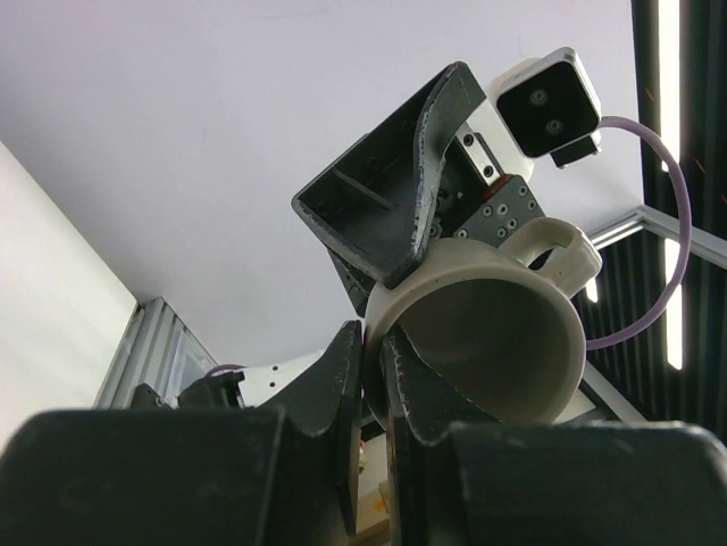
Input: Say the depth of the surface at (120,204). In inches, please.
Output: 26.9 inches
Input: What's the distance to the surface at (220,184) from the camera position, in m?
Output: 0.705 metres
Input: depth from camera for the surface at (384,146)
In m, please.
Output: 0.198 metres
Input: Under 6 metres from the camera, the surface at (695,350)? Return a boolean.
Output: true
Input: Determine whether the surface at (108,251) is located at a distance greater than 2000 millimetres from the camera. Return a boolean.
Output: false
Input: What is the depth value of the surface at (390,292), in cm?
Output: 13.3 centimetres
